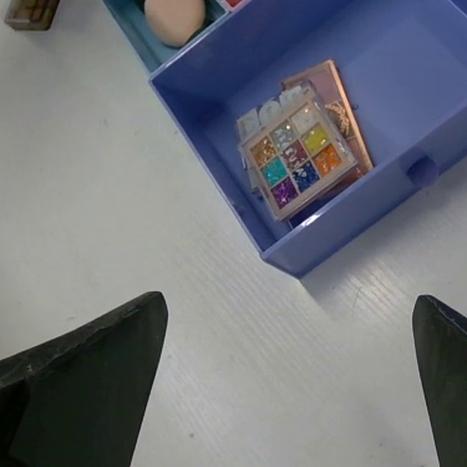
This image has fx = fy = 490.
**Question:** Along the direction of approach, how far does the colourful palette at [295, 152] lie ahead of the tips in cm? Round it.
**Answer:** 19 centimeters

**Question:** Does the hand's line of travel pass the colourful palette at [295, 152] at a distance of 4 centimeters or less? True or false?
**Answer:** False

